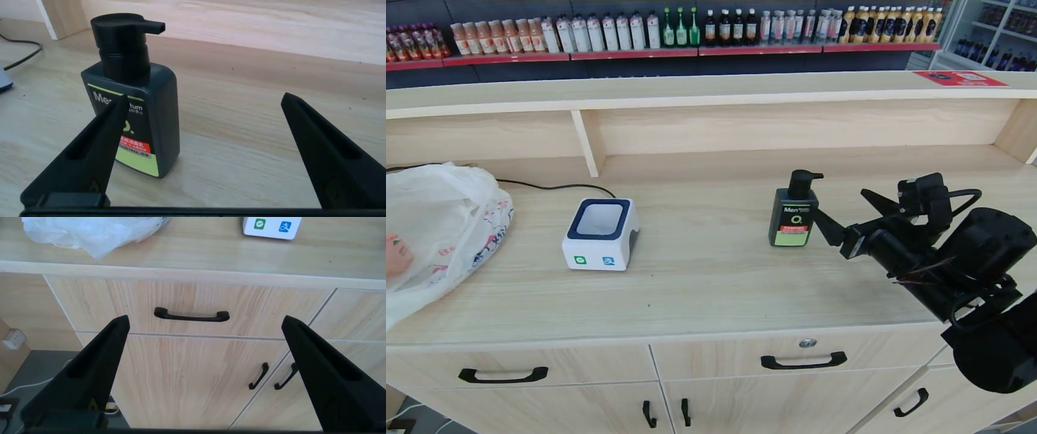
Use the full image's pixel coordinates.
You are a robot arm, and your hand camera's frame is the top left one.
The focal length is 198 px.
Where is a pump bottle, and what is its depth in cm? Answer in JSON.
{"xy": [136, 115], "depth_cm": 14.7}
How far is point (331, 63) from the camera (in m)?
0.367
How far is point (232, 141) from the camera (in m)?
0.222
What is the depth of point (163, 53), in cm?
41.3
